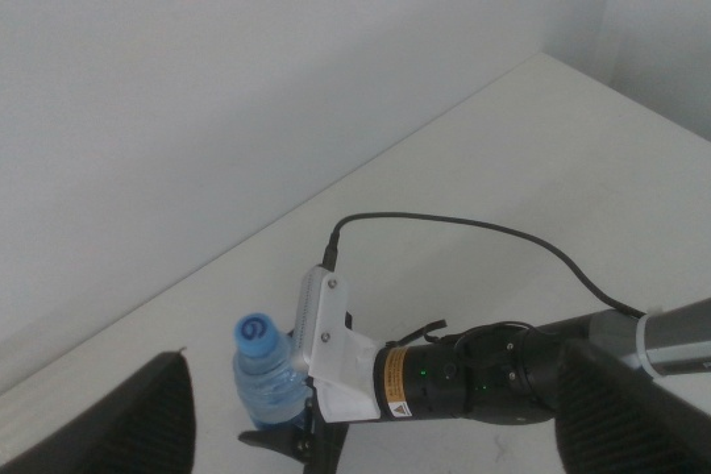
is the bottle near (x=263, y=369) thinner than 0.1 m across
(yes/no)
yes

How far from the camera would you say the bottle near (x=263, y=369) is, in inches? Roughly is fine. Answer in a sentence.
From the lens, the bottle near (x=263, y=369) is about 17 in away.

